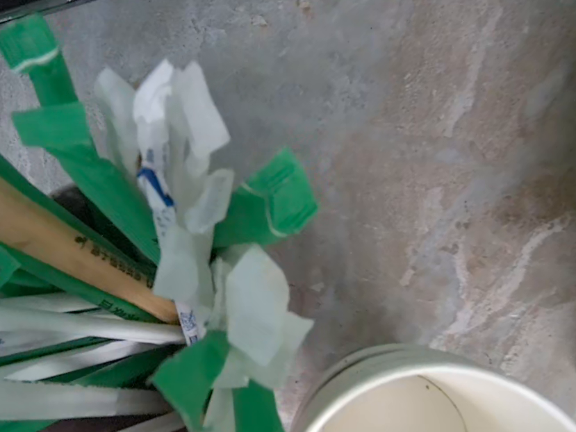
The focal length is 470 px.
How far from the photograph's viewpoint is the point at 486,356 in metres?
0.282

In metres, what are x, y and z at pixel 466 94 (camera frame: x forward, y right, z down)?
(0.305, 0.106, -0.066)

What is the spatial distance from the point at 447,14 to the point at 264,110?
124 mm

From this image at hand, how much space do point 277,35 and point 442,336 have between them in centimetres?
20.8

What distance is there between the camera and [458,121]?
11.93 inches

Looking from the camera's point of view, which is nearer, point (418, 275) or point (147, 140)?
point (147, 140)

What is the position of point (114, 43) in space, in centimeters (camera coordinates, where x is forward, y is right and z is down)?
(33.3, -12.3, -11.2)

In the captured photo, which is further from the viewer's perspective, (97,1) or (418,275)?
(97,1)

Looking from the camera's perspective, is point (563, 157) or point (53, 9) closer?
point (563, 157)

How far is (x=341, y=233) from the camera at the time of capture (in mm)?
300

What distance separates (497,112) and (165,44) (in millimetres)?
218

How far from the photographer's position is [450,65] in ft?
1.012

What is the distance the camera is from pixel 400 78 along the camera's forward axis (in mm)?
310

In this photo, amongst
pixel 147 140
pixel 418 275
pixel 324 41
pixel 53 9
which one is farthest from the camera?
pixel 53 9

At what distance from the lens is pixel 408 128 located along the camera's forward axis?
30.6 centimetres

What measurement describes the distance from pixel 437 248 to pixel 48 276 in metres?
0.228

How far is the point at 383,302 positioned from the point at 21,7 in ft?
1.101

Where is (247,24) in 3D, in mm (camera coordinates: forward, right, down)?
(325, -29, -117)

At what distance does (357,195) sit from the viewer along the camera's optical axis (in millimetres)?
303

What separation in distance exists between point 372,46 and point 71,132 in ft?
0.837

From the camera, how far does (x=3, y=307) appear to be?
12.7 centimetres

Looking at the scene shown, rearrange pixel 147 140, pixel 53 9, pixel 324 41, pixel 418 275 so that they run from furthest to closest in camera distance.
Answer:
1. pixel 53 9
2. pixel 324 41
3. pixel 418 275
4. pixel 147 140

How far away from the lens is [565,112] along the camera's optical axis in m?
0.298
